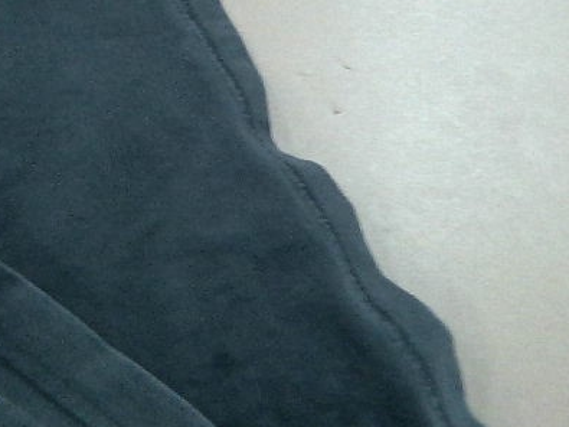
Along the viewing direction, how far away is point (356, 336)? Answer in a sentence.
From where the picture was taken, point (356, 336) is about 0.215 m away.

Along the viewing direction, how far away is point (352, 142)? Answer in a sentence.
From where the picture was taken, point (352, 142) is about 0.252 m away.

Along the viewing direction, how far away is point (415, 251)? Answer in a sentence.
From where the picture was taken, point (415, 251) is about 0.237 m away.

Along the viewing direction, how far away is point (95, 241)? Answer in a sentence.
From where the picture was taken, point (95, 241) is about 0.226 m away.

Along the viewing direction, how far away is point (516, 267)? Answer in a sentence.
From where the picture was taken, point (516, 267) is about 0.236 m away.

Along the viewing direction, how far away is point (463, 292)? Answer in a sentence.
From where the picture was taken, point (463, 292) is about 0.232 m away.

Next, the distance between point (516, 267) and point (463, 292). Answer in a sentence.
distance from point (516, 267) to point (463, 292) is roughly 0.021 m

Quick one: depth of point (277, 413)? Answer in a sentence.
Looking through the camera, point (277, 413) is about 0.208 m away.

